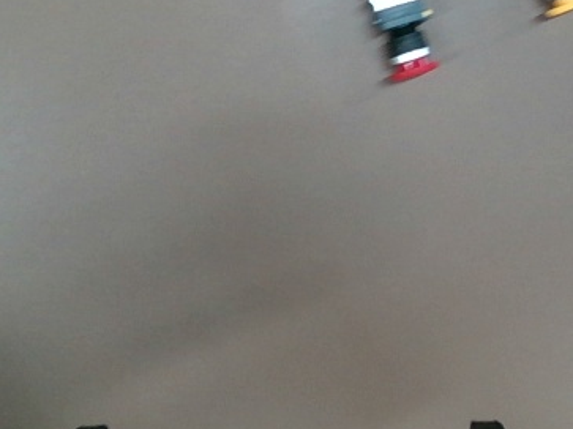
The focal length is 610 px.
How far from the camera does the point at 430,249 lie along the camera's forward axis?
51.2 centimetres

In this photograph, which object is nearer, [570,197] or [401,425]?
[570,197]

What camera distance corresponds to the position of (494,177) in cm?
49.2

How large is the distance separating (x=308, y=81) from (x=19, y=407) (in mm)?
391

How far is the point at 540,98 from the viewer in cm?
47.3

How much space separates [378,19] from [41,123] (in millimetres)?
275

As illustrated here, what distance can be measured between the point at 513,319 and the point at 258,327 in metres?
0.226

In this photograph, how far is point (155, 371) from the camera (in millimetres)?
553

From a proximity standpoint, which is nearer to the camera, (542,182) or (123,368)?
(542,182)

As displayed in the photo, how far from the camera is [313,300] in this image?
0.529m

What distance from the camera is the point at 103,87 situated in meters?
0.485

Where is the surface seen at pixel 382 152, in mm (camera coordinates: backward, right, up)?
(-490, 78, 50)

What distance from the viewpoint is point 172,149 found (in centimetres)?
49.7

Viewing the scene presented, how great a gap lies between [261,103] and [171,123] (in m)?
0.073

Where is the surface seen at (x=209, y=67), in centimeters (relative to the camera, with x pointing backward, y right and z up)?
(-47.7, -5.9, 11.4)

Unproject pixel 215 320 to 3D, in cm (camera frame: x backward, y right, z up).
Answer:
(-53.8, -6.1, -9.3)

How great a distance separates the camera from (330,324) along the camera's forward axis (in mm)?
534

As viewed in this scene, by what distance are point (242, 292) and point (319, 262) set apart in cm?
7.2

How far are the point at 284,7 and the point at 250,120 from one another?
91 millimetres

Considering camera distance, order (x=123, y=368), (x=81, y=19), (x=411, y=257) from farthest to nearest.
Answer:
(x=123, y=368), (x=411, y=257), (x=81, y=19)

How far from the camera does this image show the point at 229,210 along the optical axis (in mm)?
509

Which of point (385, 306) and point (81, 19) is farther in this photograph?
point (385, 306)

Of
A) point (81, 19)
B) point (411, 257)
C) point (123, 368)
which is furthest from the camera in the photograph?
point (123, 368)
